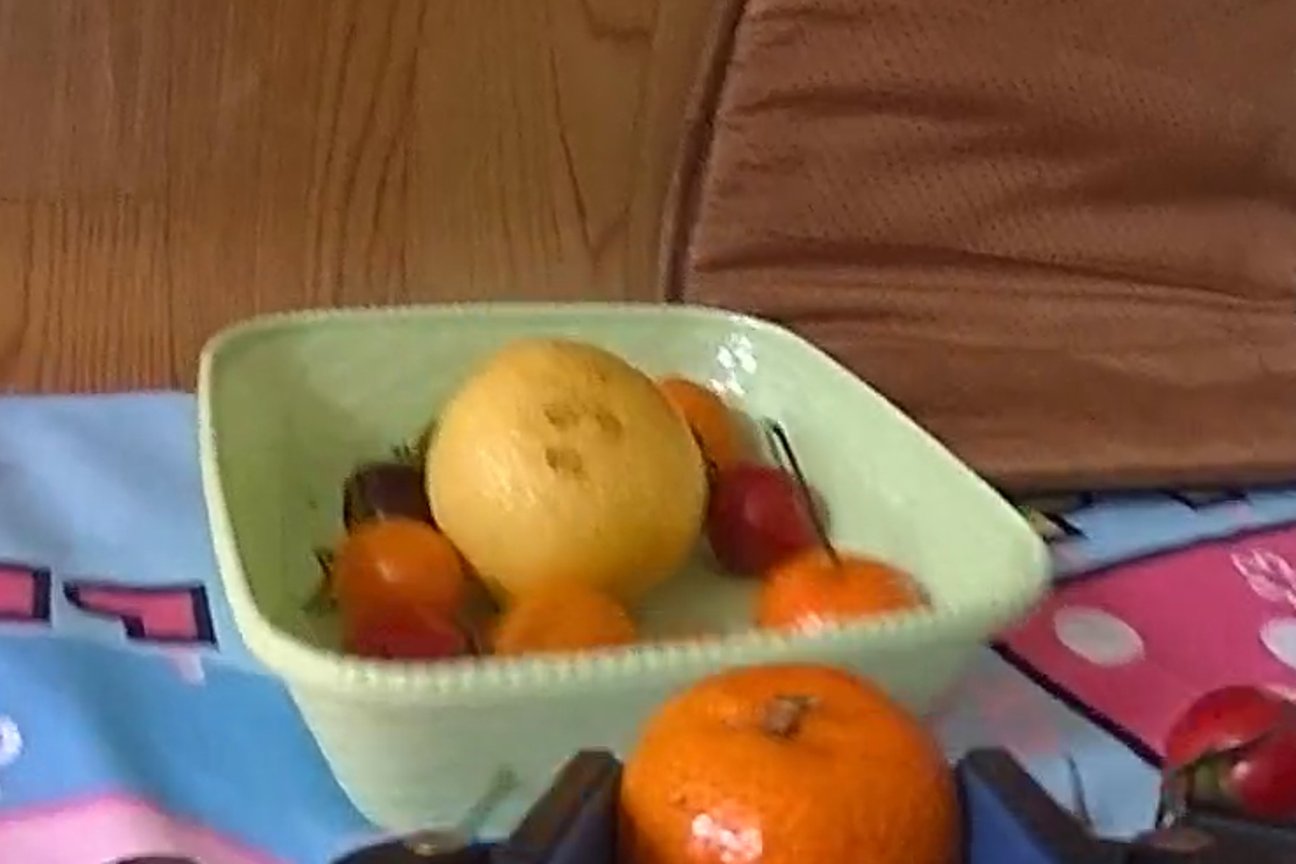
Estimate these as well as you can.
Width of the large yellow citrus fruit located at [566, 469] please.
2.4 in

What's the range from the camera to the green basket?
13.3 in

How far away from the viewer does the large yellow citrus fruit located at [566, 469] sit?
11.3 in

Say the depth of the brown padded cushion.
21.4 in

